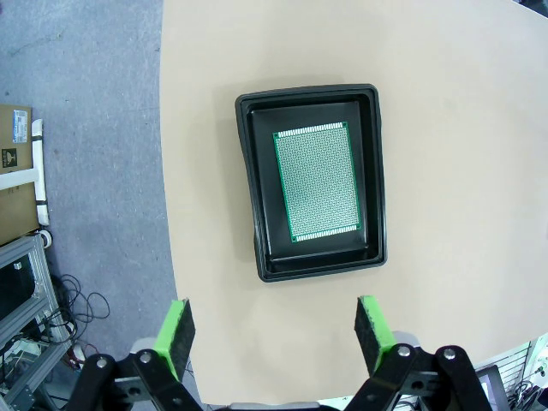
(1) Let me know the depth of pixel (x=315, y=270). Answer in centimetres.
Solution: 32.1
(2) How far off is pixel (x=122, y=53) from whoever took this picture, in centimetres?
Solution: 105.7
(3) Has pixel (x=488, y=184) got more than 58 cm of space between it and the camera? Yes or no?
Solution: no
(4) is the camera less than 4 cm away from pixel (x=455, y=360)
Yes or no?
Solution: no
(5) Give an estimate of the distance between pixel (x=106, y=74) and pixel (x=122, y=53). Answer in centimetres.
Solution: 11.0
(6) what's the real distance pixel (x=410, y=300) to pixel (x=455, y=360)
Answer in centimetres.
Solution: 31.0
